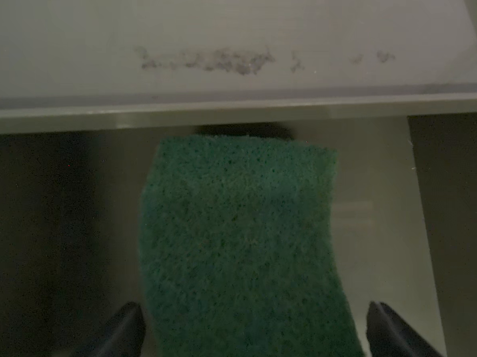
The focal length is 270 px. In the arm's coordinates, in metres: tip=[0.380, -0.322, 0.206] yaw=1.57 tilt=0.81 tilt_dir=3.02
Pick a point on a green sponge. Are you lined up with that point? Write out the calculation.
Green sponge: pixel (247, 303)
Where the gripper would land, going straight down: (258, 317)
Gap right in the picture ≈ -0.004 m
Gap up in the picture ≈ 0.006 m
Picture right, in the arm's axes = (cos(yaw), sin(yaw)) = (cos(1.57), sin(1.57)) = (0.001, 1.000)
Picture up, in the arm's axes = (-sin(yaw), cos(yaw)) = (-1.000, 0.001)
Move = gap right × picture right + gap up × picture up = -0.004 × (0.001, 1.000) + 0.006 × (-1.000, 0.001) = (-0.006, -0.004) m
New position = tip + move = (0.380, -0.322) + (-0.006, -0.004) = (0.374, -0.326) m
Length of the move = √((-0.006)² + (-0.004)²) = 0.007 m
Lined up (within 0.02 m)? 0.007 < 0.02, so yes
